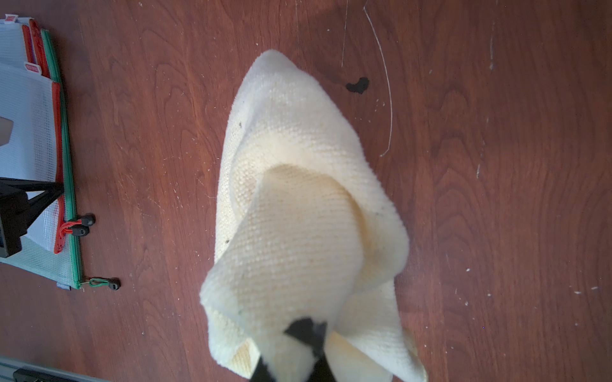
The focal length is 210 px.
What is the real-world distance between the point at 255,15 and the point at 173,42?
0.10 meters

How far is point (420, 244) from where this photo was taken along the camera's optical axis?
185 millimetres

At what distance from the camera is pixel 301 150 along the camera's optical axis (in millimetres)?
86

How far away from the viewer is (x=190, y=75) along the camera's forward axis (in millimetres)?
229

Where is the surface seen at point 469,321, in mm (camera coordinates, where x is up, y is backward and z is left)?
(-105, -182, -147)

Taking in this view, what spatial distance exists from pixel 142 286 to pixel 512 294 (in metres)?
0.40

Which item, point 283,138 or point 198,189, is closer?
point 283,138

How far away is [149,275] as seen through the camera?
0.928 ft

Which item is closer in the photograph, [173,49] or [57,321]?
[173,49]

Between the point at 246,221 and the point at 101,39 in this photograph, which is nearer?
the point at 246,221

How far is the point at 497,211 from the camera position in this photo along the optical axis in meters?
0.17

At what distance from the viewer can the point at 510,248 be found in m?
0.17

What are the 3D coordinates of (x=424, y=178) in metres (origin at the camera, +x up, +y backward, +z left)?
(0.007, -0.179, -0.106)

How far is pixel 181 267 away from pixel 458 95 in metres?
0.33

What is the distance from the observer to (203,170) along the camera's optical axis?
9.41 inches

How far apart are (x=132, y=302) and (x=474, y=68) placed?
45.3 cm

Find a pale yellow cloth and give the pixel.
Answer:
(298, 198)

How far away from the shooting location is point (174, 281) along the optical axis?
272mm
